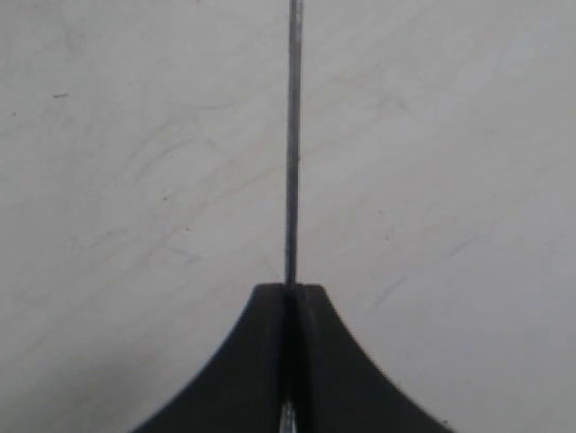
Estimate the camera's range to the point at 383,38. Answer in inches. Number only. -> 5.6
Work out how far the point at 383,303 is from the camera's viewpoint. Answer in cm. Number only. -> 16.4
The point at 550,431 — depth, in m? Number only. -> 0.168
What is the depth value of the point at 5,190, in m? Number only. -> 0.170
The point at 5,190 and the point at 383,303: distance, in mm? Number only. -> 127
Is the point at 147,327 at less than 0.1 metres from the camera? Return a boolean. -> false
